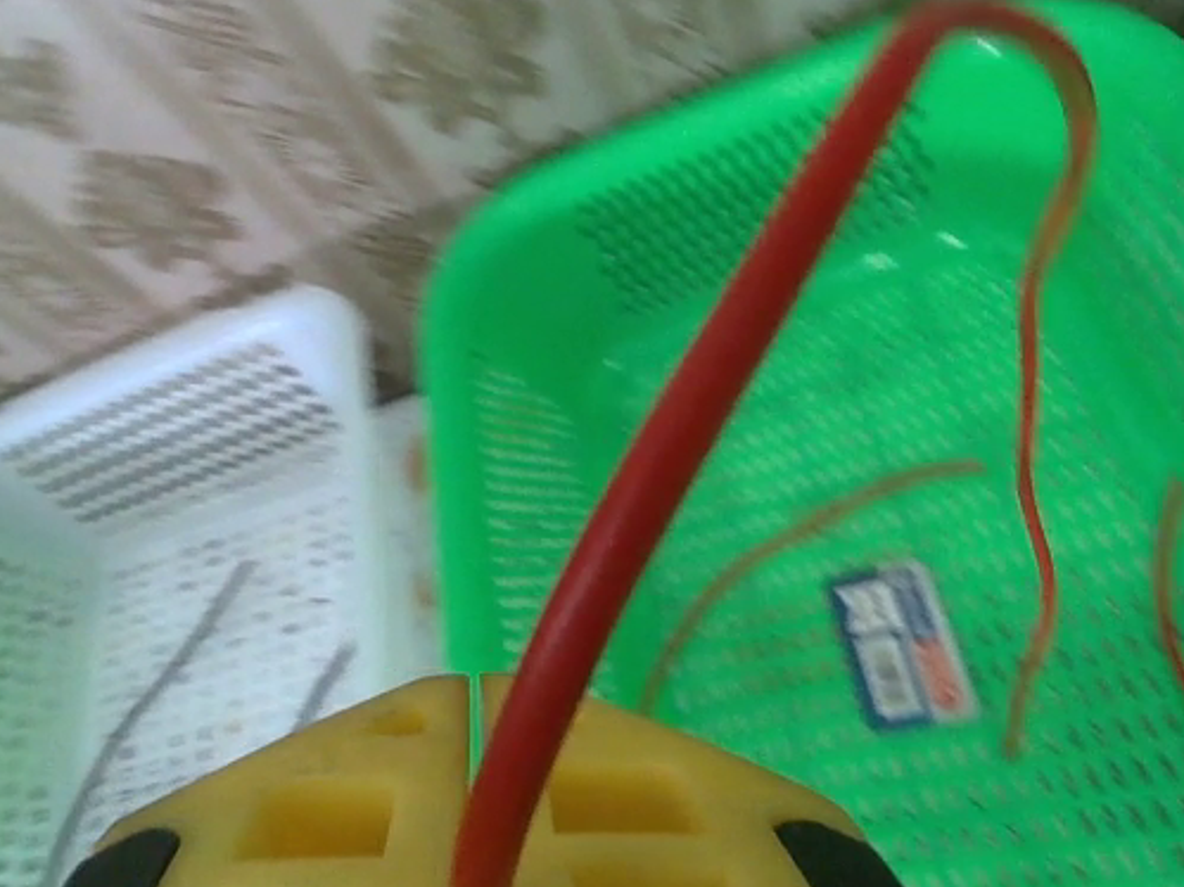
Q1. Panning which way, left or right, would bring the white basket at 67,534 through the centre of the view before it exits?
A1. left

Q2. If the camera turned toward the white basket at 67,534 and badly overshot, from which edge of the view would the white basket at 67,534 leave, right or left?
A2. right

